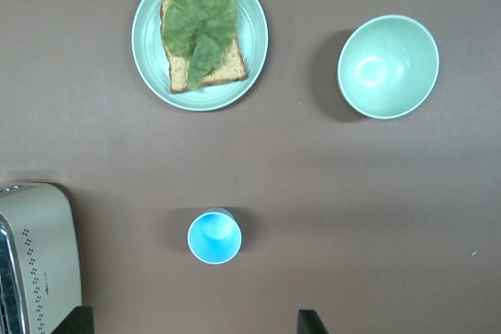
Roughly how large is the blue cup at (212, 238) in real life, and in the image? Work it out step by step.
Physical size ~ 8.7 cm
Edge pixels: (196, 256), (233, 218)
Size in the image = sqrt((233 - 196)**2 + (256 - 218)**2) = 53 px
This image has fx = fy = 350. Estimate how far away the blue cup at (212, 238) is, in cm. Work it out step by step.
Depth = focal length * physical size / size in the image = 350 * 8.7 / 53 = 57.5 cm
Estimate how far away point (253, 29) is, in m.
0.507
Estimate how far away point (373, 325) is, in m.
0.597
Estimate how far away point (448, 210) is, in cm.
55.5
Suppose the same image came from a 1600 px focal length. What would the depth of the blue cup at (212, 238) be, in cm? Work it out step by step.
Depth = focal length * physical size / size in the image = 1600 * 8.7 / 53 = 262.6 cm
